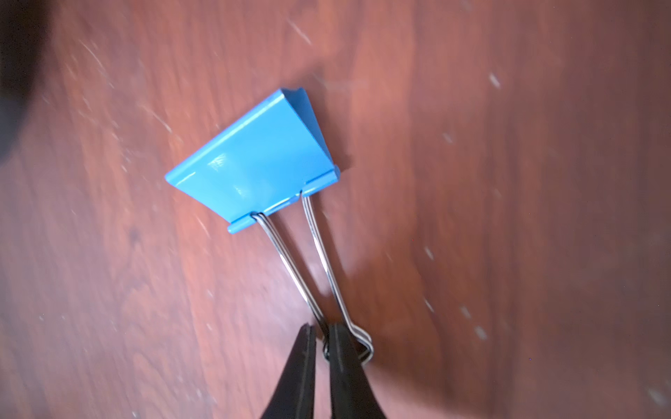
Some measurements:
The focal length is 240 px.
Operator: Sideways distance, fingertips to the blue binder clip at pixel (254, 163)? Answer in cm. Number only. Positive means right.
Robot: -2.4
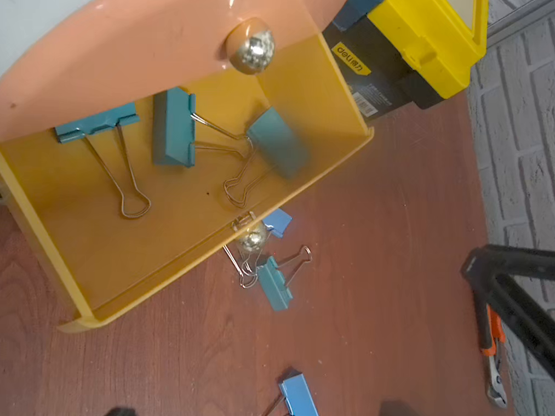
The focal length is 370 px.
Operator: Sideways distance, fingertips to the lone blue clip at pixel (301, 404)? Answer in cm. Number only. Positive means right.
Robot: +4.0
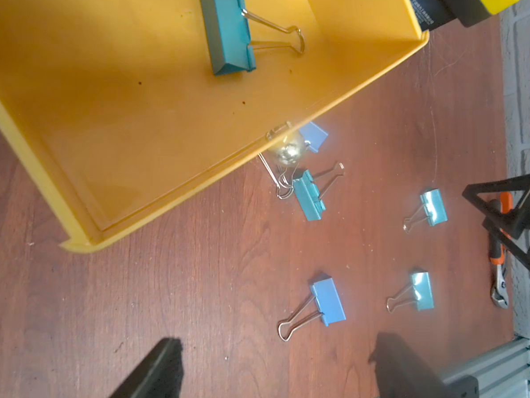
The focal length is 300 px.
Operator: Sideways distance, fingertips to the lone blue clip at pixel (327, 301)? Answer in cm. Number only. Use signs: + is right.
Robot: +5.2
